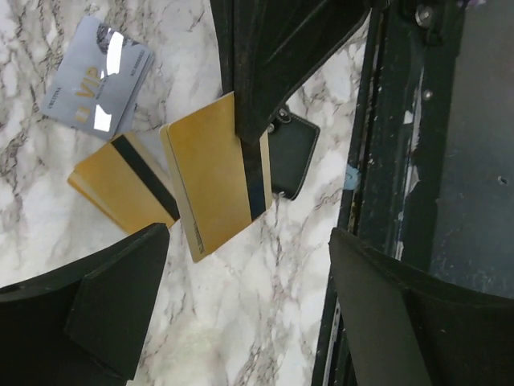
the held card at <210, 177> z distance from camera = 14.5 cm
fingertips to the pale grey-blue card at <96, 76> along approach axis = 15.4 cm
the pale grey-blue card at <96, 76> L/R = left
